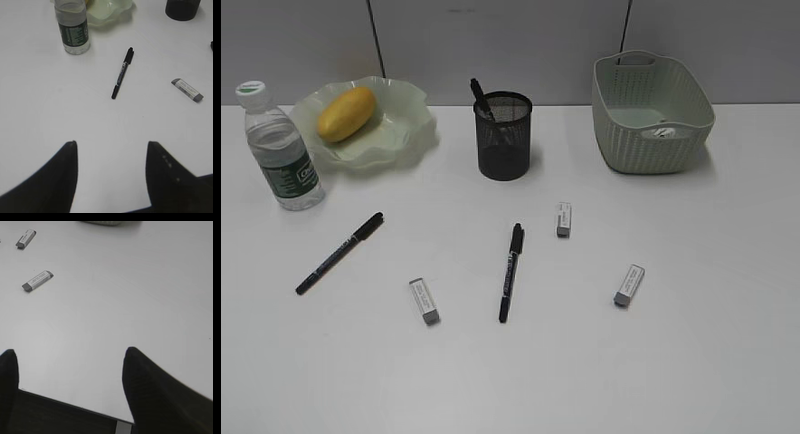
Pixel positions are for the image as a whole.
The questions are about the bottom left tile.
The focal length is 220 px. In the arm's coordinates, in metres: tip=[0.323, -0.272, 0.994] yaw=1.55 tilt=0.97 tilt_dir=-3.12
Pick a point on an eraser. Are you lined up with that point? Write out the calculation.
Eraser: at (37, 280)
Where the gripper would land if lowered vertically: (77, 419)
Gap right in the picture ≈ -0.070 m
Gap up in the picture ≈ 0.237 m
Picture right, in the arm's axes = (cos(yaw), sin(yaw)) = (cos(1.55), sin(1.55)) = (0.021, 1.000)
Picture up, in the arm's axes = (-sin(yaw), cos(yaw)) = (-1.000, 0.021)
Move = gap right · picture right + gap up · picture up = -0.070 · (0.021, 1.000) + 0.237 · (-1.000, 0.021) = (-0.238, -0.065) m
Goal = tip + move = (0.323, -0.272) + (-0.238, -0.065) = (0.085, -0.337) m
Distance to move = √((-0.238)² + (-0.065)²) = 0.247 m
Lined up (within 0.02 m)? 0.247 ≥ 0.02, so no
